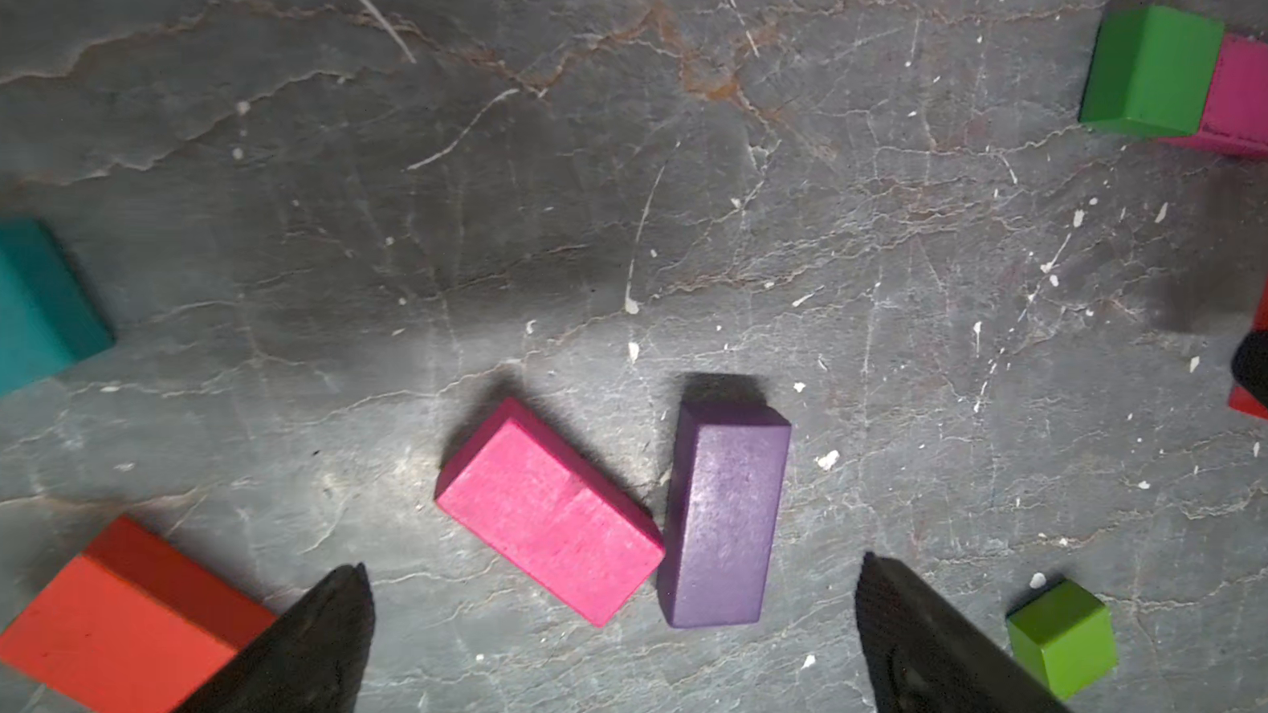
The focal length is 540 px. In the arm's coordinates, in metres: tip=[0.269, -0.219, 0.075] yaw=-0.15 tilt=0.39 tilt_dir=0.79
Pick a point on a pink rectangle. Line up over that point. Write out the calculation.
Pink rectangle: pixel (549, 510)
Going straight down, the gripper lands at: (573, 472)
Offset right in the image ≈ -0.007 m
Offset up in the image ≈ -0.010 m
Image right, in the arm's axes = (cos(yaw), sin(yaw)) = (cos(-0.15), sin(-0.15)) = (0.989, -0.149)
Image up, in the arm's axes = (-sin(yaw), cos(yaw)) = (0.149, 0.989)
Move = offset right · image right + offset up · image up = -0.007 · (0.989, -0.149) + (-0.010) · (0.149, 0.989) = (-0.008, -0.009) m
Target = tip + move = (0.269, -0.219) + (-0.008, -0.009) = (0.261, -0.228) m
Distance to move = √((-0.008)² + (-0.009)²) = 0.012 m
Lined up to begin with (within 0.02 m)? 0.012 < 0.02, so yes
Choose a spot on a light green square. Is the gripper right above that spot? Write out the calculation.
Light green square: pixel (1062, 634)
Going straight down, the gripper lands at: (573, 472)
Offset right in the image ≈ 0.176 m
Offset up in the image ≈ -0.079 m
Image right, in the arm's axes = (cos(yaw), sin(yaw)) = (cos(-0.15), sin(-0.15)) = (0.989, -0.149)
Image up, in the arm's axes = (-sin(yaw), cos(yaw)) = (0.149, 0.989)
Move = offset right · image right + offset up · image up = 0.176 · (0.989, -0.149) + (-0.079) · (0.149, 0.989) = (0.162, -0.104) m
Target = tip + move = (0.269, -0.219) + (0.162, -0.104) = (0.431, -0.323) m
Distance to move = √(0.162² + (-0.104)²) = 0.193 m
Lined up (within 0.02 m)? 0.193 ≥ 0.02, so no
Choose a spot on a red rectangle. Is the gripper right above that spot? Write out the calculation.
Red rectangle: pixel (123, 629)
Going straight down, the gripper lands at: (573, 472)
Offset right in the image ≈ -0.104 m
Offset up in the image ≈ -0.026 m
Image right, in the arm's axes = (cos(yaw), sin(yaw)) = (cos(-0.15), sin(-0.15)) = (0.989, -0.149)
Image up, in the arm's axes = (-sin(yaw), cos(yaw)) = (0.149, 0.989)
Move = offset right · image right + offset up · image up = -0.104 · (0.989, -0.149) + (-0.026) · (0.149, 0.989) = (-0.107, -0.010) m
Target = tip + move = (0.269, -0.219) + (-0.107, -0.010) = (0.162, -0.229) m
Distance to move = √((-0.107)² + (-0.010)²) = 0.107 m
Lined up (within 0.02 m)? 0.107 ≥ 0.02, so no
